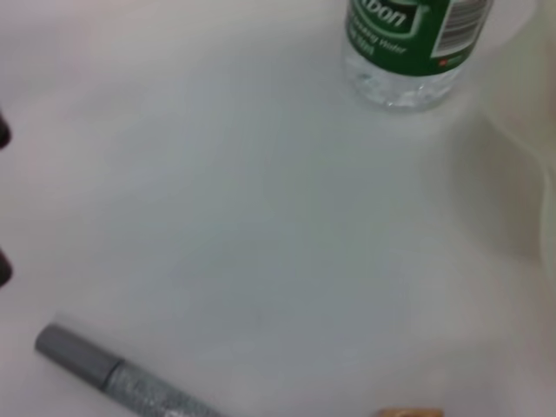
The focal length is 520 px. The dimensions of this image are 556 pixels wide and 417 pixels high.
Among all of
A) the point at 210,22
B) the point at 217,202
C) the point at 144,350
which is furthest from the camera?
the point at 210,22

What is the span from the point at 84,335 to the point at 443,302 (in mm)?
145

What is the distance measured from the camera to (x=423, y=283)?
220 mm

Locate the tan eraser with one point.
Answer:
(409, 412)

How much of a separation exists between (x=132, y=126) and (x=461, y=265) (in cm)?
16.3

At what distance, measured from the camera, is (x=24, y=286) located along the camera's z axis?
21.8 centimetres

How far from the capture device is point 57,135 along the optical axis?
0.820 ft

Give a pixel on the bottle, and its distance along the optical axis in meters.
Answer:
[416, 49], 0.215 meters

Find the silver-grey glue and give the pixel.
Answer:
(129, 384)

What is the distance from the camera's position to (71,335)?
0.673ft

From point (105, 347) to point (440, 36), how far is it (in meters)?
0.18

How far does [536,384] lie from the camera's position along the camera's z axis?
20.3 centimetres

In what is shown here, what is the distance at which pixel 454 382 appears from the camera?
0.20m

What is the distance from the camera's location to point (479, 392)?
20.2 cm

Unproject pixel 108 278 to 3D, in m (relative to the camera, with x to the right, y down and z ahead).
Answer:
(-0.073, 0.029, 0.220)

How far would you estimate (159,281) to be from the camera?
0.721 feet

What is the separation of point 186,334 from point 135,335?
0.02 meters

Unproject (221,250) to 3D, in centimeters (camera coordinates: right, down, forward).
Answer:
(-2.7, 1.8, 22.6)

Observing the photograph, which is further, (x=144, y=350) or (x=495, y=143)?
(x=495, y=143)

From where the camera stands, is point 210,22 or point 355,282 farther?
point 210,22
